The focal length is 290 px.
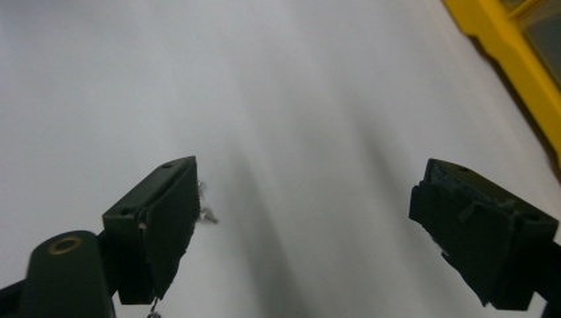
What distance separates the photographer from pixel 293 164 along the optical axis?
0.18m

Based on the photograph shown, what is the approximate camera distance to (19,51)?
169mm

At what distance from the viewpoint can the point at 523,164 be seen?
0.20 metres

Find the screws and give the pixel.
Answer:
(207,213)

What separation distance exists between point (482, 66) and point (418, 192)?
0.608 feet

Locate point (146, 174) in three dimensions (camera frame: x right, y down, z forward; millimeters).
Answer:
(-76, 9, 163)

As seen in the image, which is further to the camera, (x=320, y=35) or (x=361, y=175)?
(x=320, y=35)

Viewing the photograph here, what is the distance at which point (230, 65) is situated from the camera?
18.8 cm

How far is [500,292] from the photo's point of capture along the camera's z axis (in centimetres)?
6.6

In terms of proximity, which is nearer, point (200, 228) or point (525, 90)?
point (200, 228)

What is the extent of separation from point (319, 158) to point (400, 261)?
79 mm

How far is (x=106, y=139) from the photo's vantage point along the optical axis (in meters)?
0.16

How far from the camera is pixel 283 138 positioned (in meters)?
0.18

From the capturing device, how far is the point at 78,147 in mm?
161

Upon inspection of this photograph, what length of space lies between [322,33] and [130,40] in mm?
128

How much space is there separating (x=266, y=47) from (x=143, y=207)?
159 millimetres

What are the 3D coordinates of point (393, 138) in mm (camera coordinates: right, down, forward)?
(76, -13, 193)

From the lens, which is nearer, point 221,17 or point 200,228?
point 200,228
